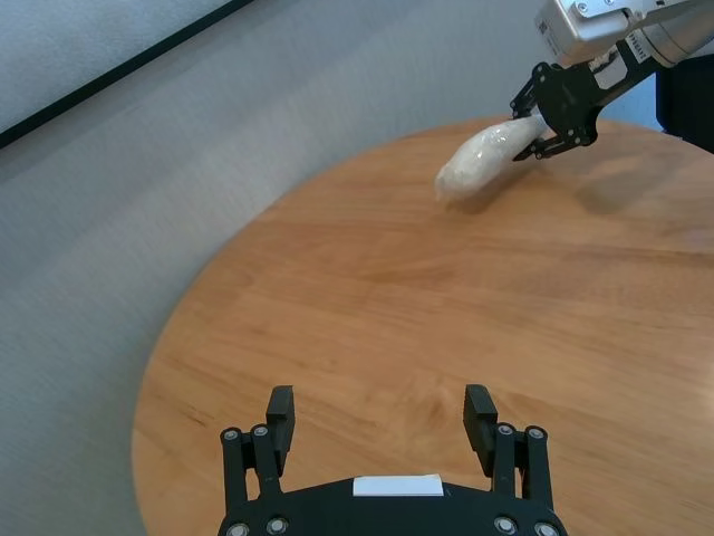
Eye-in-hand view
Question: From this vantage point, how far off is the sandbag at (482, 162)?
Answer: approx. 16.7 in

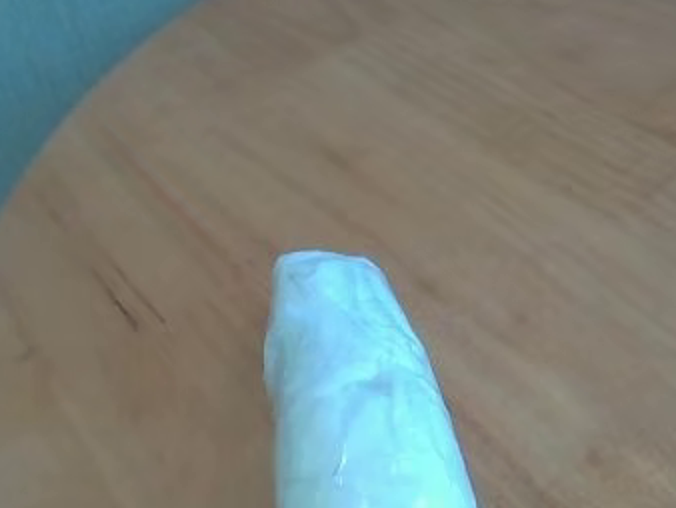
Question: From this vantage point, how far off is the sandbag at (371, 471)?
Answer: approx. 6.3 in

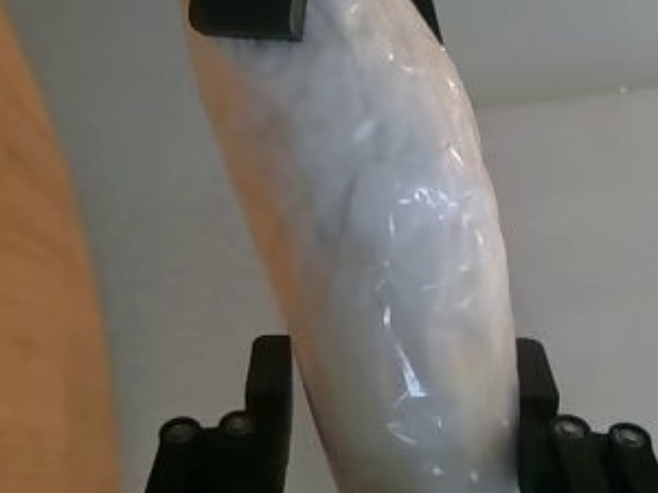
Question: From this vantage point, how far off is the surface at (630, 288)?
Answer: approx. 25.8 in

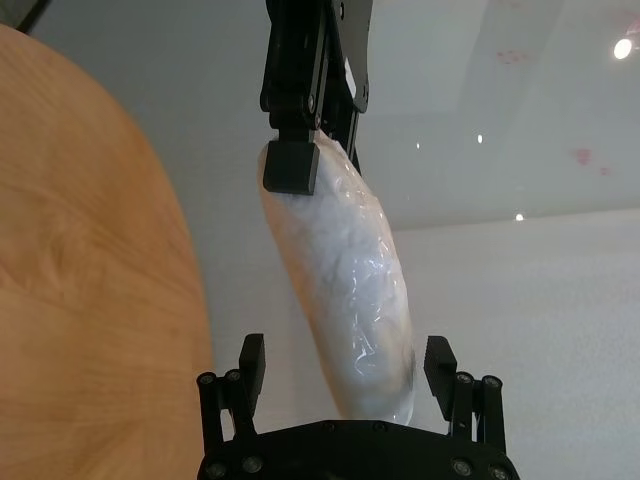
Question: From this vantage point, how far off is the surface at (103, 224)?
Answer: approx. 12.8 in

